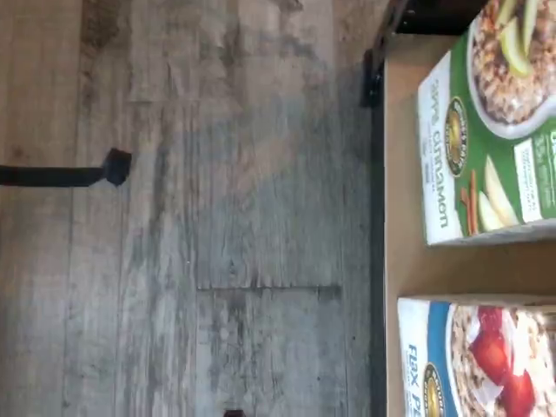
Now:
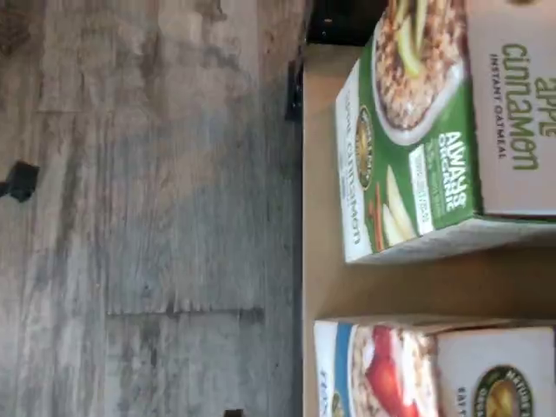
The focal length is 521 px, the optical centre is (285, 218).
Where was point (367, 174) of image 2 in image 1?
[459, 162]
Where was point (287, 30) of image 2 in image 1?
[361, 18]
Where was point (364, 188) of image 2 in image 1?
[455, 176]
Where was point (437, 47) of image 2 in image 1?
[549, 50]
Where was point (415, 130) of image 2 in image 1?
[522, 126]
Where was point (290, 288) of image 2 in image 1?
[365, 267]
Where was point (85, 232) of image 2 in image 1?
[175, 213]
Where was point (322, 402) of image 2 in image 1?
[411, 372]
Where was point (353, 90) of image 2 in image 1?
[442, 81]
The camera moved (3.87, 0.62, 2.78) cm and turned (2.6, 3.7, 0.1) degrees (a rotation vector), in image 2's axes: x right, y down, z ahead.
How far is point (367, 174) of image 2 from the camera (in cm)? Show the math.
Same point in image 1: (459, 162)
Lens distortion: small
Without the rotation = (459, 162) rotated by (-2.6, -3.7, -0.1) degrees = (422, 186)
Shift in x = 422 - 367 = 55 px
Pixels from centre = 422 - 285 = 137 px
Depth = (focal length * move right - pixels from centre * move ahead) / shift = (521 * 3.87 - 137 * 2.78) / 55 = (2016.27 - 380.86) / 55 = 1635.41 / 55 = 29.7 cm
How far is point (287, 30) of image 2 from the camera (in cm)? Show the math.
Same point in image 1: (361, 18)
Lens distortion: small
Without the rotation = (361, 18) rotated by (-2.6, -3.7, -0.1) degrees = (326, 46)
Shift in x = 326 - 287 = 39 px
Pixels from centre = 326 - 285 = 41 px
Depth = (focal length * move right - pixels from centre * move ahead) / shift = (521 * 3.87 - 41 * 2.78) / 39 = (2016.27 - 113.98) / 39 = 1902.29 / 39 = 48.8 cm
